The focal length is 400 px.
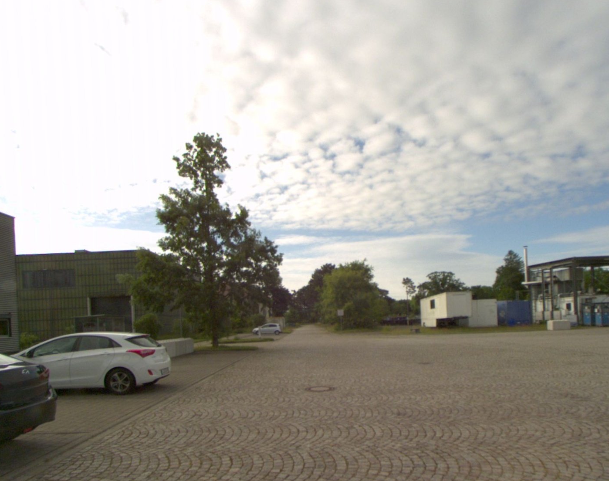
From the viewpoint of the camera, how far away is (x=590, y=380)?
31.6ft

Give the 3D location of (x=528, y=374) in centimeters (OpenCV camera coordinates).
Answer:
(695, 408, 1133)

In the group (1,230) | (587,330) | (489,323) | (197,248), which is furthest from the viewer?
(489,323)

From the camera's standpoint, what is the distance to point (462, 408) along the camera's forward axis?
23.6 feet

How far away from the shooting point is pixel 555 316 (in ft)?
133

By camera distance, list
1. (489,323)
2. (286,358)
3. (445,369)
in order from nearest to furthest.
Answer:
(445,369)
(286,358)
(489,323)

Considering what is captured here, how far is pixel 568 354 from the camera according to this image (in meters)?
15.3

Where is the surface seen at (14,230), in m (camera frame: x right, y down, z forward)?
(-17.85, -0.40, 26.22)

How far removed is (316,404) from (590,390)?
252 inches

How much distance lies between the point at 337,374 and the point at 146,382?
20.4 feet

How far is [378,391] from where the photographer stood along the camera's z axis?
9413 mm

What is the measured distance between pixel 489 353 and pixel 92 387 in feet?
55.2

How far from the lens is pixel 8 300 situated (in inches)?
966

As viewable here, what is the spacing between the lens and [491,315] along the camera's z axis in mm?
39387

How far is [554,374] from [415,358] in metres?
7.44

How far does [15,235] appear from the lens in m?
26.1

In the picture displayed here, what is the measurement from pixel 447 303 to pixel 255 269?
2042 cm

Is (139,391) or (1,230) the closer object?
(139,391)

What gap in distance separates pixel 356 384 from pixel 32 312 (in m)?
46.7

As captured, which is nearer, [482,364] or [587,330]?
[482,364]

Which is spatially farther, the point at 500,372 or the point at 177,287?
the point at 177,287

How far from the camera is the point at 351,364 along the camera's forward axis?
16616 mm

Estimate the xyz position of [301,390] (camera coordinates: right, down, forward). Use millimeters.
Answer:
(-65, 3771, 9523)
